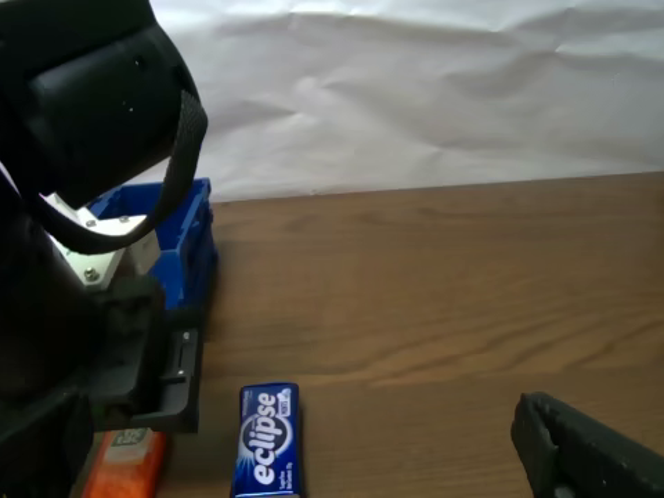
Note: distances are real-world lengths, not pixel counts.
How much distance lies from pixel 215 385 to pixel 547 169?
0.535 m

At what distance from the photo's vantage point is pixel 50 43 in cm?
12.9

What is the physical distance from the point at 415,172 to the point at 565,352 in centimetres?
33.2

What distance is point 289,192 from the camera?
0.617 metres

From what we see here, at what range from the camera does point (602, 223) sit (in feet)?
1.734

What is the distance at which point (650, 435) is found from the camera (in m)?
0.286

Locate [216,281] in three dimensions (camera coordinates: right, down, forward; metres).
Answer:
(-0.116, 0.033, 0.448)

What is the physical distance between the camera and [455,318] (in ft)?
1.270

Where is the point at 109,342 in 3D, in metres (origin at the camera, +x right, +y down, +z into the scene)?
(-0.093, 0.039, 0.184)

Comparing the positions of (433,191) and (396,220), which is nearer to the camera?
(396,220)

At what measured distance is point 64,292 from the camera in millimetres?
170

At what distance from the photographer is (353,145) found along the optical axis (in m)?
0.591

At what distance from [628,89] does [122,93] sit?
25.51 inches

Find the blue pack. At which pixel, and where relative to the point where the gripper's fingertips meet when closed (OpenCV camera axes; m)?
(266, 441), offset (-0.033, 0.080, 0.159)

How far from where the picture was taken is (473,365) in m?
0.340

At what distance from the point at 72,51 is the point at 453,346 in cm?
31.5

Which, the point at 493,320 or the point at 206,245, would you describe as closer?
the point at 493,320

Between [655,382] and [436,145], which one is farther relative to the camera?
[436,145]
